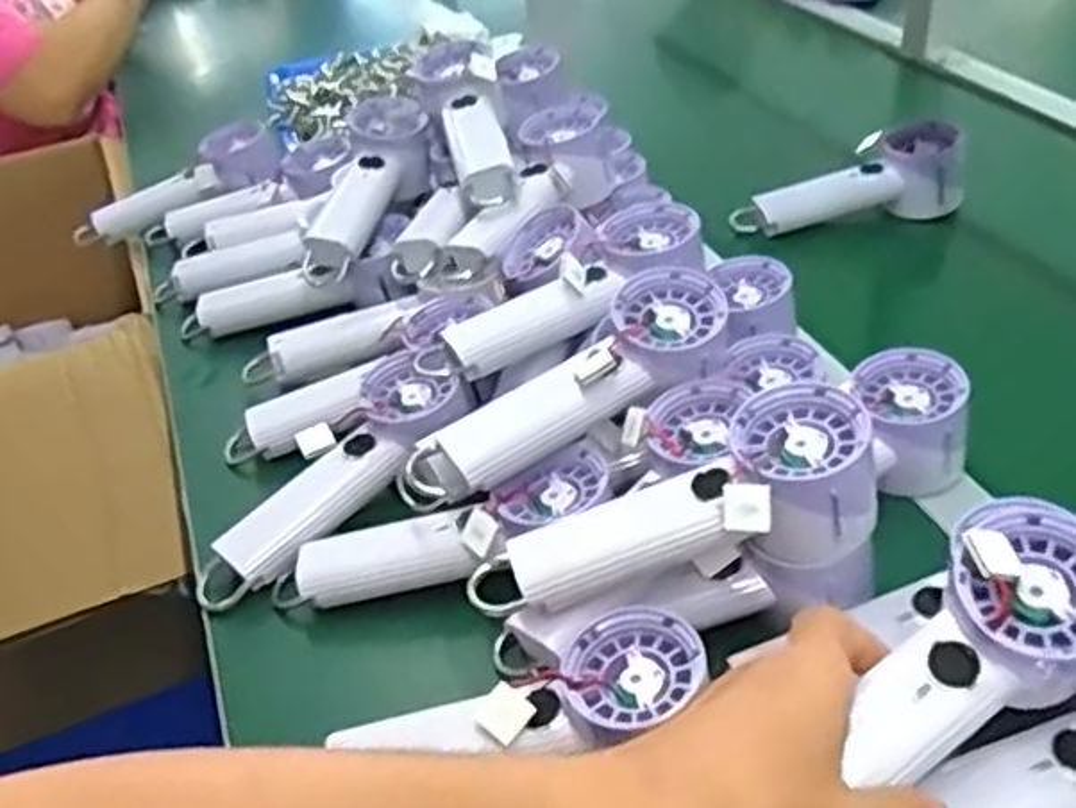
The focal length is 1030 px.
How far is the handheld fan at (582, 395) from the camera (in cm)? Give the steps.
Edges: (399, 476), (723, 297)
Actual span ~ 20.4 cm
Apparent span = sqrt((723 - 399)**2 + (476 - 297)**2) = 370 px
Distance = focal length * actual span / apparent span = 1030 * 20.4 / 370 = 56.8 cm
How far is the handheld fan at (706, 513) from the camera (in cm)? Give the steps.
Edges: (465, 586), (872, 573)
Actual span ~ 19.3 cm
Apparent span = sqrt((872 - 465)**2 + (586 - 573)**2) = 407 px
Distance = focal length * actual span / apparent span = 1030 * 19.3 / 407 = 48.8 cm
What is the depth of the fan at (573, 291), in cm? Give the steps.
Edges: (449, 351), (700, 217)
Actual span ~ 17.4 cm
Apparent span = sqrt((700 - 449)**2 + (351 - 217)**2) = 285 px
Distance = focal length * actual span / apparent span = 1030 * 17.4 / 285 = 62.9 cm
